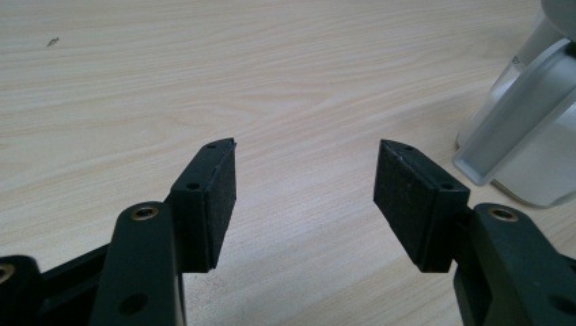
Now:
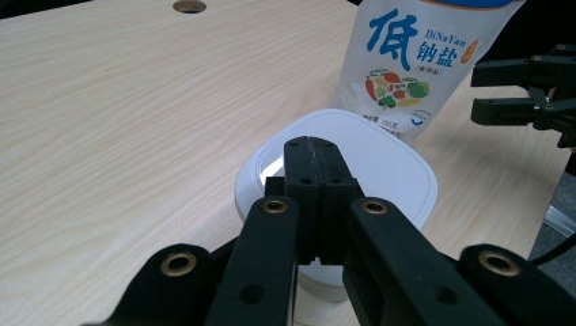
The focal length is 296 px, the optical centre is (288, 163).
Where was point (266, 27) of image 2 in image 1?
out of view
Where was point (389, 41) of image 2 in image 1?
out of view
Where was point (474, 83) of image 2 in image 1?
out of view
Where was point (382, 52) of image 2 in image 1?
out of view
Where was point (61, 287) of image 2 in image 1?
[286, 117]
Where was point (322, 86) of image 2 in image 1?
[505, 43]
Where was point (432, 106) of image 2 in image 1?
out of view
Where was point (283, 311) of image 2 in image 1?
on the gripper
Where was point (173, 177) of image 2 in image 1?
[370, 72]
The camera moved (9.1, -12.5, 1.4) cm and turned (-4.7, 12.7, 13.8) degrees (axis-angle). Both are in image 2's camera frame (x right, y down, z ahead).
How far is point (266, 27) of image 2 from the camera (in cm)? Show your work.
Same point in image 1: out of view, so can't triangulate
Depth by eye ≈ 43.5 cm
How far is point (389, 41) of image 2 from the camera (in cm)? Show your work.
Same point in image 1: out of view, so can't triangulate
Depth by eye ≈ 23.2 cm
